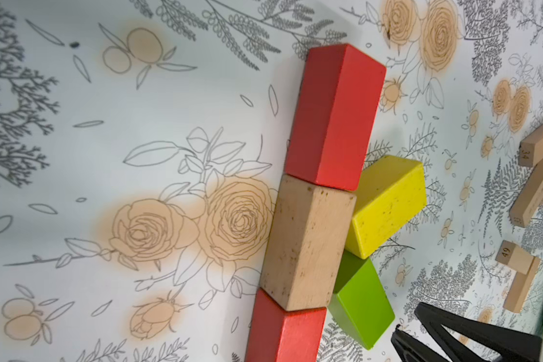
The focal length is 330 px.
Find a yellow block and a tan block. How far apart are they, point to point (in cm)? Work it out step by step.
Yellow block: at (392, 185), depth ≈ 18.3 cm
Tan block: at (314, 209), depth ≈ 15.2 cm
Offset in the image plane ≈ 4.5 cm
Depth offset = 18.3 - 15.2 = 3.1 cm
Total distance = √(offset in the image plane² + depth offset²) = √(4.5² + 3.1²) = 5.5 cm
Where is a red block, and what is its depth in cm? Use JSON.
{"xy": [343, 77], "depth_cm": 14.3}
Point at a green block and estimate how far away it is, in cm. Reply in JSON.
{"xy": [359, 306], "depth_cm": 19.4}
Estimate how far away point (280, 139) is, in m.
0.165
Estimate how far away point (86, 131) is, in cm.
11.6
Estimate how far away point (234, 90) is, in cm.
14.4
